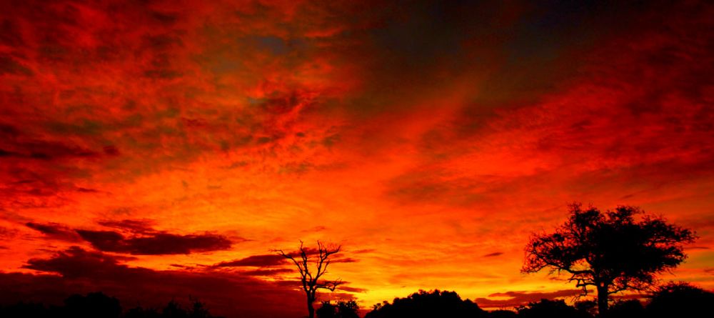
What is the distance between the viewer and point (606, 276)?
1594 inches

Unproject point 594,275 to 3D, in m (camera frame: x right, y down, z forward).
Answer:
(24.27, 11.90, 41.09)

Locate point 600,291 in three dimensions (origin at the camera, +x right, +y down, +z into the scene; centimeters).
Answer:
(2460, 1340, 4056)

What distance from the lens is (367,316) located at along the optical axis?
47.1m

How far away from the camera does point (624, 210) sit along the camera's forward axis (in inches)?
1618

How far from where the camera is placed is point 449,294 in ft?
140

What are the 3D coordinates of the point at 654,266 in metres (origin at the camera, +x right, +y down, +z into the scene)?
(28.87, 10.40, 39.03)

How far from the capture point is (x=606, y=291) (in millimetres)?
40406

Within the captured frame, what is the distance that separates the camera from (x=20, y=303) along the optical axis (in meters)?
63.5

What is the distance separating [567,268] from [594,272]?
8.48 ft

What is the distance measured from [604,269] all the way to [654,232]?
5828mm

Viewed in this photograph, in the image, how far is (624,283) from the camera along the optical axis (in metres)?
40.4

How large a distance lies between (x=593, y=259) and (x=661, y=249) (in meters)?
5.92

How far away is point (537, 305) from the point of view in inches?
1339

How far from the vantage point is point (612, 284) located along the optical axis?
133 ft
